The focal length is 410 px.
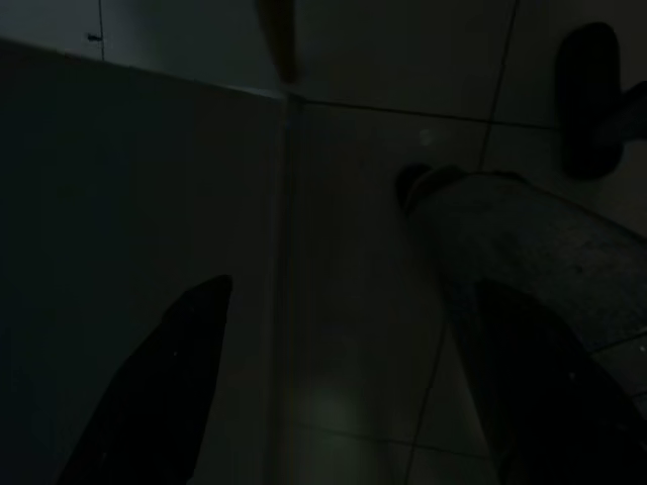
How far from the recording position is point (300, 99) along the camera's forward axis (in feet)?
1.849

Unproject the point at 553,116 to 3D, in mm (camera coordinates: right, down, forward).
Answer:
(305, -170, 533)

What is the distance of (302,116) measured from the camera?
1.870 ft

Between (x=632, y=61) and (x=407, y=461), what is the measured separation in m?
0.714

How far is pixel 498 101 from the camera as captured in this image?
536 mm

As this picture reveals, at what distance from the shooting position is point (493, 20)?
0.510 meters

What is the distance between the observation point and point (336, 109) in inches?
22.16

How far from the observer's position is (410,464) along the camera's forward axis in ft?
2.440

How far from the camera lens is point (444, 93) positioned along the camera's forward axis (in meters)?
0.543

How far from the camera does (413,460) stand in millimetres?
738

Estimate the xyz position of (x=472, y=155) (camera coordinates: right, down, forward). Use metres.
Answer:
(0.207, -0.124, 0.561)

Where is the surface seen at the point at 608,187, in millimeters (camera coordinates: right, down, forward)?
(390, -78, 550)

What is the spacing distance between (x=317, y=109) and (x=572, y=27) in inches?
13.29

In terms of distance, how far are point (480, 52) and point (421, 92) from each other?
8.9 cm

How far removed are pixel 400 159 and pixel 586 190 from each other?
26.0 centimetres

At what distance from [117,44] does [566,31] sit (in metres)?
0.600

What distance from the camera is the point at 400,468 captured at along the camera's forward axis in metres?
0.749

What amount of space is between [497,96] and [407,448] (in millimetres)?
606
